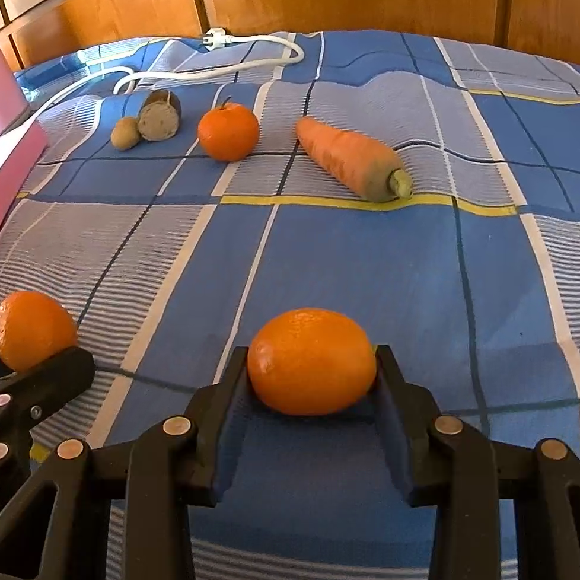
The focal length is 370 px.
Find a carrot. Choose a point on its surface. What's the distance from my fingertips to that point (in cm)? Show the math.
Where the fingertips would meet: pixel (313, 358), depth ~ 12.9 cm
Carrot: pixel (356, 159), depth ~ 17.4 cm
Ahead = object depth - fingertip depth = 17.4 - 12.9 = 4.5 cm
Right of the fingertips ~ 2.2 cm
Down from the fingertips ~ -8.5 cm
Total distance = sqrt(ahead**2 + right**2 + down**2) = sqrt(4.5**2 + 2.2**2 + (-8.5)**2) = 9.9 cm
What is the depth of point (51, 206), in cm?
21.4
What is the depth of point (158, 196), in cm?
20.8
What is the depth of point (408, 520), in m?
0.09
